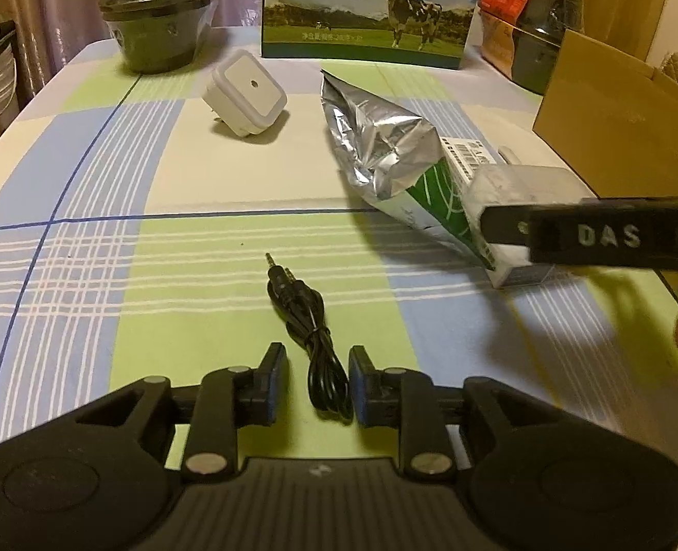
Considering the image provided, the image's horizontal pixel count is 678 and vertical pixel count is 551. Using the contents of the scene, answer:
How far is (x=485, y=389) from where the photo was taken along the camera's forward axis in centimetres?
9.3

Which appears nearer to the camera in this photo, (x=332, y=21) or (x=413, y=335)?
(x=413, y=335)

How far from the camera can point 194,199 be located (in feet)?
0.774

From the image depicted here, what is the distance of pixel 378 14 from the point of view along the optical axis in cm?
38.6

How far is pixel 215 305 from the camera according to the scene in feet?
0.615

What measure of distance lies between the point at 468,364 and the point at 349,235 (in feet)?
0.341

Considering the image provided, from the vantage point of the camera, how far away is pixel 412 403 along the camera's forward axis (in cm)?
8.6

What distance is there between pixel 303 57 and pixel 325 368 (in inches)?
15.81

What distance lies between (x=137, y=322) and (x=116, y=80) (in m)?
0.339

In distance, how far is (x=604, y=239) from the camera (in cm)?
10.7

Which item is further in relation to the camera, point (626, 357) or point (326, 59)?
point (326, 59)

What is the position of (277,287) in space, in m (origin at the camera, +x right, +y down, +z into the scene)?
(-0.031, 0.006, 0.190)

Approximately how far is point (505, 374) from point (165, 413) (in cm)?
16.0

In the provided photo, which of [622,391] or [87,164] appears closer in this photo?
[622,391]

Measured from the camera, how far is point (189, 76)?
1.181ft

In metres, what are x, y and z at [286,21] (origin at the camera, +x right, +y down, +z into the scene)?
(-0.059, -0.296, 0.376)

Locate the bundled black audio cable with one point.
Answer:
[311,335]

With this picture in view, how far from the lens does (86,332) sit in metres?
0.164
